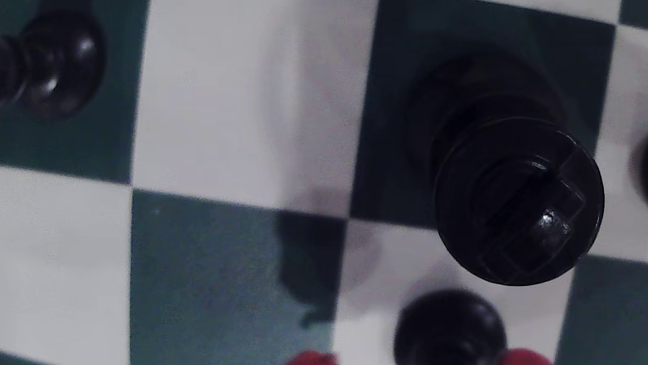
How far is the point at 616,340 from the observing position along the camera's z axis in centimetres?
11.7

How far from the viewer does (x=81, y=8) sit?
0.118m

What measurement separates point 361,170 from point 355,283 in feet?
0.060

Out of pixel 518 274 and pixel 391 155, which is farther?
pixel 391 155

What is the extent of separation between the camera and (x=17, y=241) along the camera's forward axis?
0.420 ft

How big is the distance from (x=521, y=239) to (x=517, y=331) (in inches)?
2.43

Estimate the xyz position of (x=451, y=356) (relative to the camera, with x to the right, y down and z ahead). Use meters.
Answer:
(0.018, 0.025, 0.107)

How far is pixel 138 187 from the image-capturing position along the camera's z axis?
12.3 cm

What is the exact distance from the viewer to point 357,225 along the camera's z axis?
119 mm

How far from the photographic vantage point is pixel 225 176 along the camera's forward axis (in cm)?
12.0

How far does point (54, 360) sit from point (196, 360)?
30 millimetres

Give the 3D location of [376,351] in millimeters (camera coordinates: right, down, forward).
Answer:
(8, 27, 123)

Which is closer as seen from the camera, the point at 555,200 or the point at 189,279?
the point at 555,200

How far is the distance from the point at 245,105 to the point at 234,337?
0.039m

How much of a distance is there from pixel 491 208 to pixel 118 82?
3.00 inches

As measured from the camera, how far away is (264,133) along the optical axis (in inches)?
4.65

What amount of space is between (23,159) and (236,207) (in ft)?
0.135

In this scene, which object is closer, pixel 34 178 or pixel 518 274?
pixel 518 274

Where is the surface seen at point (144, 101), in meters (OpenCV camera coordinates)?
(-0.029, -0.013, 0.120)

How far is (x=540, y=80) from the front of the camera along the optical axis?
107 mm

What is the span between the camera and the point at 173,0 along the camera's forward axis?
11.6cm
